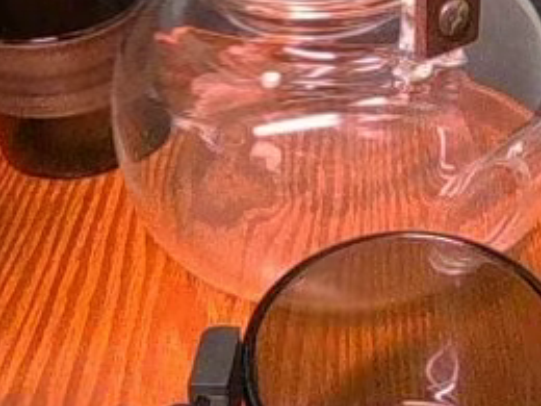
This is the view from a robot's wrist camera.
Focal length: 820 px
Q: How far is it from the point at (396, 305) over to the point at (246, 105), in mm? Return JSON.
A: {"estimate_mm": 70}
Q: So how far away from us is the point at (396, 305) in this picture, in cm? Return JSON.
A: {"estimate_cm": 19.6}
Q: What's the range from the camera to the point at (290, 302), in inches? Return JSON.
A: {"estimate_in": 7.3}
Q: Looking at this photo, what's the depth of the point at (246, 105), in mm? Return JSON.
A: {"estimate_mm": 228}
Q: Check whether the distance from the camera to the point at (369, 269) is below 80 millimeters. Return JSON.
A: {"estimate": false}
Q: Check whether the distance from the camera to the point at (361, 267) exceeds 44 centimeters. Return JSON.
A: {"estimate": false}
